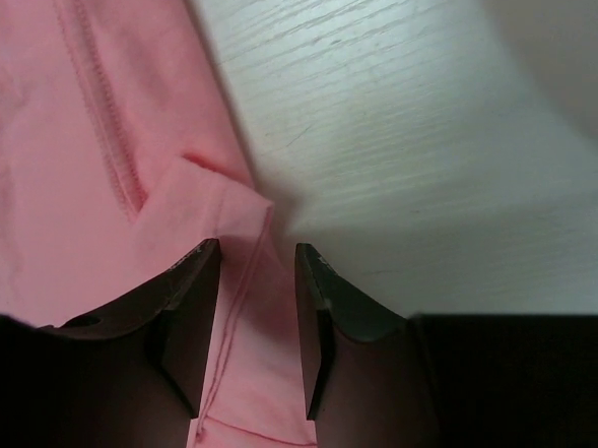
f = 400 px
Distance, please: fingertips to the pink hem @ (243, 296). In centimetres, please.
2.8
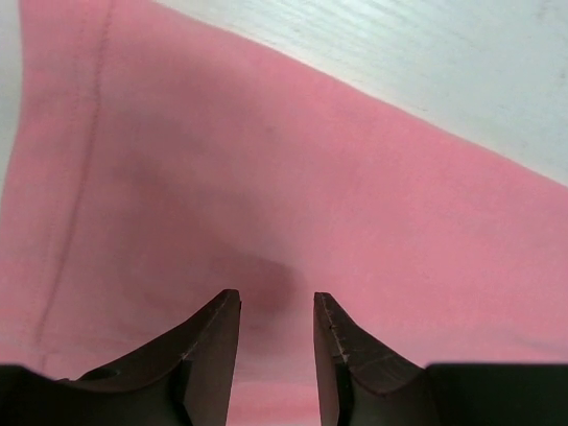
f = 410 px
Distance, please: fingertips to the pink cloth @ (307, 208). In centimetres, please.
4.6
